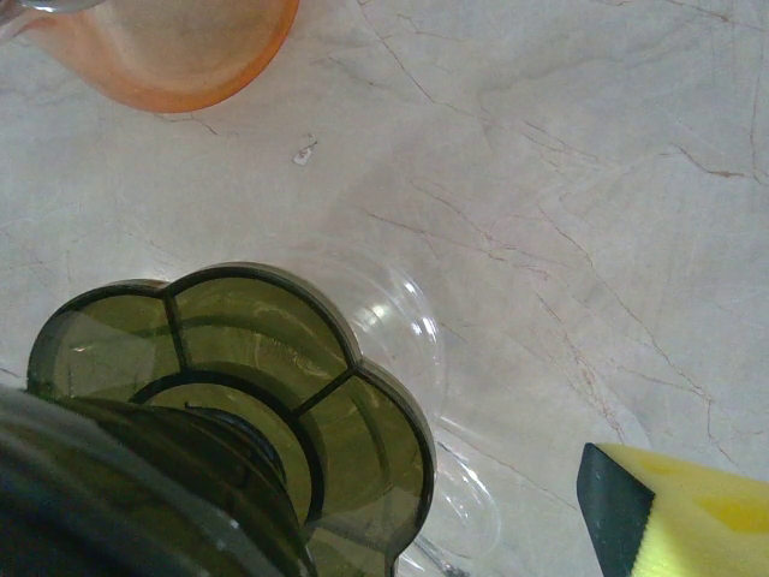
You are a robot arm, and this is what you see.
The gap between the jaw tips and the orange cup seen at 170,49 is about 18 cm.
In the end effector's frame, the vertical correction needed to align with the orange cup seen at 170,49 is 8 cm up.
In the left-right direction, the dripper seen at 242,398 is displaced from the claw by 3 cm left.
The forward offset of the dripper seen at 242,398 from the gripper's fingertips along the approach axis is 1 cm.
